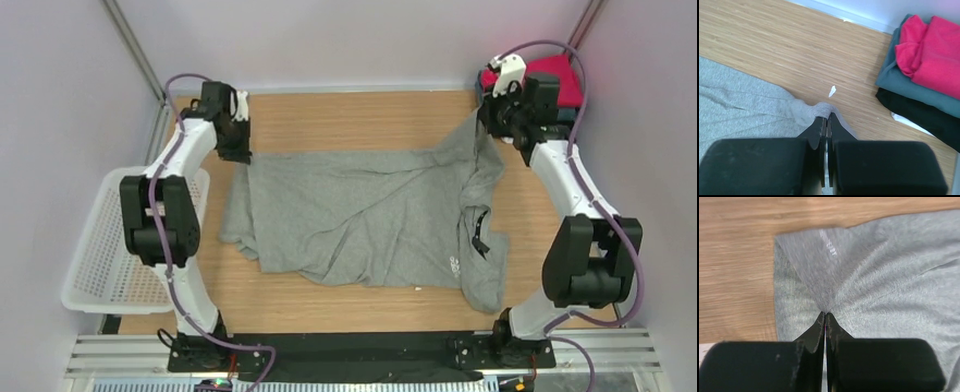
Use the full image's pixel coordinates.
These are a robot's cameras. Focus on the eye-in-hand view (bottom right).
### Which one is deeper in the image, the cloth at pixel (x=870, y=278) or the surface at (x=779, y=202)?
The cloth at pixel (x=870, y=278).

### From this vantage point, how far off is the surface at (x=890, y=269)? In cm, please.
22.4 cm.

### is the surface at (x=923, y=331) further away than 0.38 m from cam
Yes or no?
No.

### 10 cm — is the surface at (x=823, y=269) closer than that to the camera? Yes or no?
No.

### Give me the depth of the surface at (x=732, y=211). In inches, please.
7.0 in.

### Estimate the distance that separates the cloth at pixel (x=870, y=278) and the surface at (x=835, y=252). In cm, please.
6.2 cm.

